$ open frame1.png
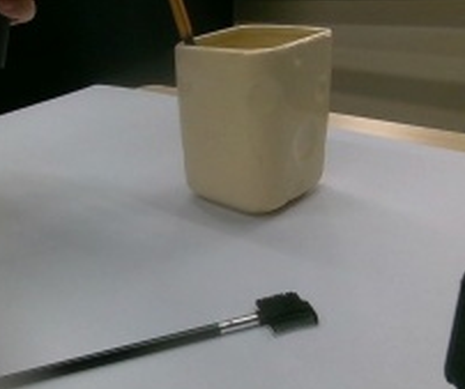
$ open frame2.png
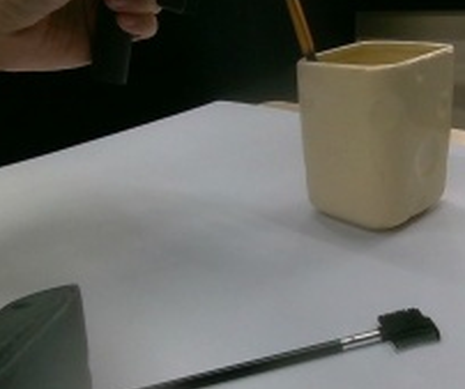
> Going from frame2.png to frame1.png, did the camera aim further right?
Yes
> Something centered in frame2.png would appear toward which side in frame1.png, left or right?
Left
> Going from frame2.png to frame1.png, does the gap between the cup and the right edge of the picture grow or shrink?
Grow
